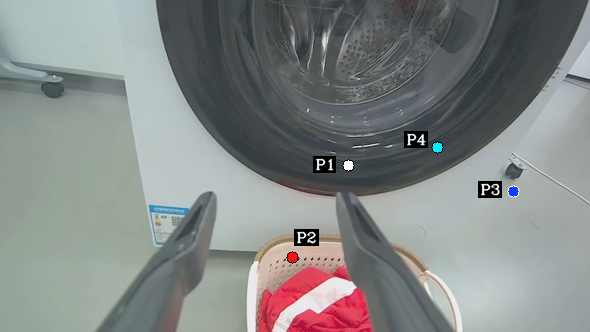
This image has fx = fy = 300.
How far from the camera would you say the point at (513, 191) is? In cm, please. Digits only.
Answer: 116.2
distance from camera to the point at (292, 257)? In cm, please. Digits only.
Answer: 50.2
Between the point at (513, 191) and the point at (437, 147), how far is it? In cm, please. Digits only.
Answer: 94.0
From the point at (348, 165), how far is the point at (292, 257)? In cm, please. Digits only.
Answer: 18.3
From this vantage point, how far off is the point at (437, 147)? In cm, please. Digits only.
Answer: 46.4
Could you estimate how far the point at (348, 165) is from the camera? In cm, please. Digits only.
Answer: 45.8
